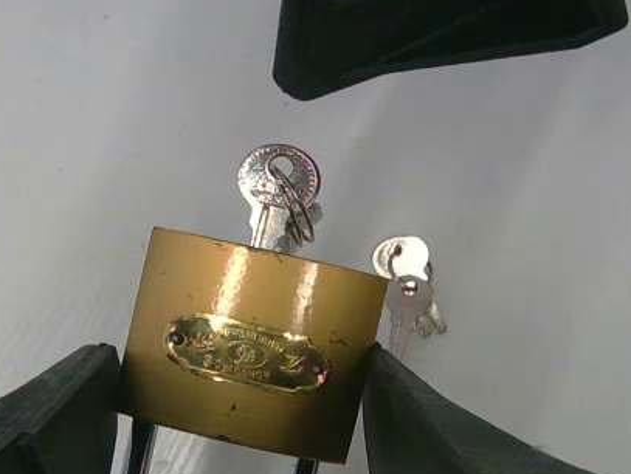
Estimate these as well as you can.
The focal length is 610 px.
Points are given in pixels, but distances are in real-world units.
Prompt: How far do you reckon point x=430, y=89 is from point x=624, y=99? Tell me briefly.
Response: Looks like 8.4 cm.

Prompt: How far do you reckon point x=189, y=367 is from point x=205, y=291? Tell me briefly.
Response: Looks like 1.8 cm.

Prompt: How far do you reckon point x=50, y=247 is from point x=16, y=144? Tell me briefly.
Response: Looks like 5.3 cm.

